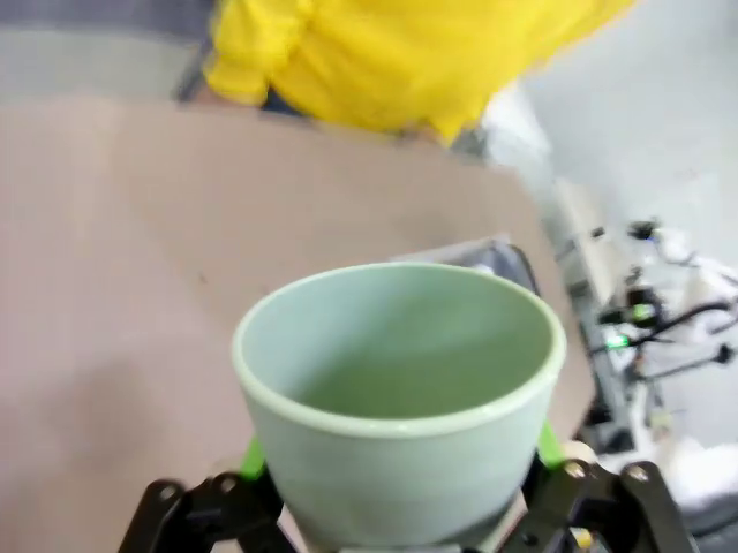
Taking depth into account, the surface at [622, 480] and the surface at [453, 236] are 54.1 cm apart.
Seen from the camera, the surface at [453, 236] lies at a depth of 60.5 cm.
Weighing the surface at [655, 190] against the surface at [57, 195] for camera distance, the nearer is the surface at [57, 195].
